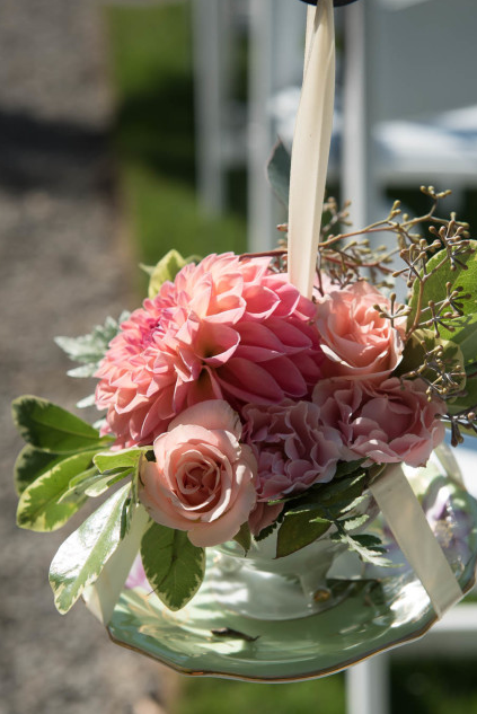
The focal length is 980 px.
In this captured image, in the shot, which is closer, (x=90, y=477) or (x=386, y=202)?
(x=90, y=477)

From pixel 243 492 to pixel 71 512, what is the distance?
0.41 ft

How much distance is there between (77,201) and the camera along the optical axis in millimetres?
3398

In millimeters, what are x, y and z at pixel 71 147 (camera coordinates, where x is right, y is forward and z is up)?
(-627, 3730, 788)

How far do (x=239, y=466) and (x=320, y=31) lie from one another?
0.75 feet

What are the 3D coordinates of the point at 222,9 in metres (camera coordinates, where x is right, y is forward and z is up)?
(-0.05, 3.23, 1.13)

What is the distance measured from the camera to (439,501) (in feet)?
2.01

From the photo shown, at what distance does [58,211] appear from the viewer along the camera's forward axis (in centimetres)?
335

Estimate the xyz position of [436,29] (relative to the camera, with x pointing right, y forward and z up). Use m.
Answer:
(0.24, 1.18, 0.39)

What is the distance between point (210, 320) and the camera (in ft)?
1.63

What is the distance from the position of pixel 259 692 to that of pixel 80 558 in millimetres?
1278

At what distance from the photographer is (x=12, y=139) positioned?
12.4 ft

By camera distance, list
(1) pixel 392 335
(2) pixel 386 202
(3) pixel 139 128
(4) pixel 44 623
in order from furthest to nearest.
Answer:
(3) pixel 139 128 > (2) pixel 386 202 > (4) pixel 44 623 > (1) pixel 392 335

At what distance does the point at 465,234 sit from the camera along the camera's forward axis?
54 cm

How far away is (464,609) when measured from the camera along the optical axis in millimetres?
1682

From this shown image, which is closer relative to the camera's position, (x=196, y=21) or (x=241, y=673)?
(x=241, y=673)

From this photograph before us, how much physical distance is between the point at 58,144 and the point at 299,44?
5.09 ft

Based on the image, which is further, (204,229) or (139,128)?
(139,128)

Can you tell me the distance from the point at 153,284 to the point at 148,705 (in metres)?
1.24

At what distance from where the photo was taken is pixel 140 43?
4376 millimetres

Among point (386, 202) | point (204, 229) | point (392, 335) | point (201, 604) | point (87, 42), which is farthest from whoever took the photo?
point (87, 42)

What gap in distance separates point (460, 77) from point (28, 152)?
8.97 feet

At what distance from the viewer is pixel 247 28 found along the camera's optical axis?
4366mm
